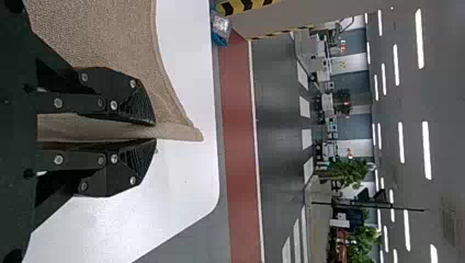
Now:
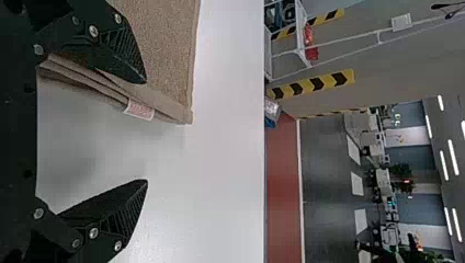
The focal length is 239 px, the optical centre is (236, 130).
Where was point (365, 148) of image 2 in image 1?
[313, 74]
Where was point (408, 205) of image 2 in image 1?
[346, 124]
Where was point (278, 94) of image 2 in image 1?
[227, 10]
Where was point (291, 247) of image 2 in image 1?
[246, 159]
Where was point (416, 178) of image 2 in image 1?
[353, 100]
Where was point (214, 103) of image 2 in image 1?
out of view
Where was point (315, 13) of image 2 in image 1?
out of view
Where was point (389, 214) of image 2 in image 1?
[330, 133]
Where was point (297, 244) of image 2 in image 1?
[252, 157]
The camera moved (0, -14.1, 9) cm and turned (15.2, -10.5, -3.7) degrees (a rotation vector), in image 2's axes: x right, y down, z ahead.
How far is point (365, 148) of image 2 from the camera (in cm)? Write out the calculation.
Same point in image 1: (313, 74)
Lens distortion: small
Without the rotation = (313, 74) rotated by (-15.2, 10.5, 3.7) degrees = (364, 143)
Disparity in y = 143 - 148 = -5 px, too small to triangulate
Depth by eye ≈ 801.9 cm
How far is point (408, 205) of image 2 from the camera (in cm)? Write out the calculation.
Same point in image 1: (346, 124)
Lens distortion: small
Without the rotation = (346, 124) rotated by (-15.2, 10.5, 3.7) degrees = (408, 202)
Disparity in y = 202 - 205 = -3 px, too small to triangulate
Depth by eye ≈ 1099.9 cm
